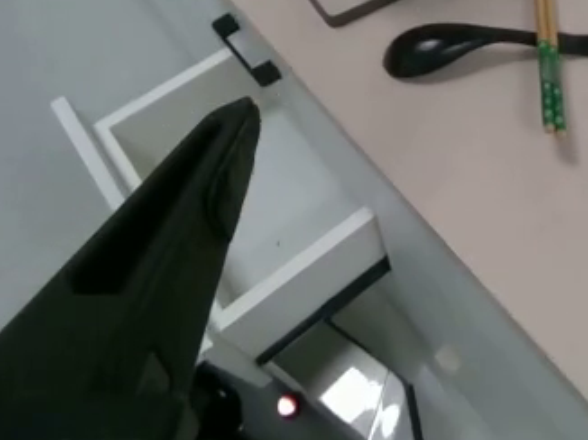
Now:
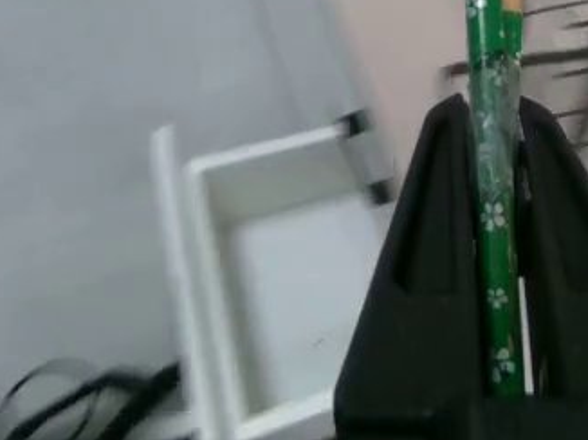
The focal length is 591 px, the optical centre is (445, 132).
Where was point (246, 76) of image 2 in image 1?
[143, 50]
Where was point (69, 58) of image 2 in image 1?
out of view
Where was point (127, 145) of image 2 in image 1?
[50, 151]
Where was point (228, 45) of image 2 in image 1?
[114, 27]
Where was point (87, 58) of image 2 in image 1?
out of view
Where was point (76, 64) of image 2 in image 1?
out of view
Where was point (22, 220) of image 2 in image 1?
out of view
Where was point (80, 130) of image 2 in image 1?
out of view
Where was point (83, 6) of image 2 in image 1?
out of view
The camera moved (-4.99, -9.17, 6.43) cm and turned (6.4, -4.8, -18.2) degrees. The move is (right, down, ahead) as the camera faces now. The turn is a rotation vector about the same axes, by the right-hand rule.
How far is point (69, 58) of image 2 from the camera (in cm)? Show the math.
In image 1: out of view, so can't triangulate
Estimated depth ≈ 135.6 cm
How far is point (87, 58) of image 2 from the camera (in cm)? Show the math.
In image 1: out of view, so can't triangulate
Estimated depth ≈ 135.0 cm
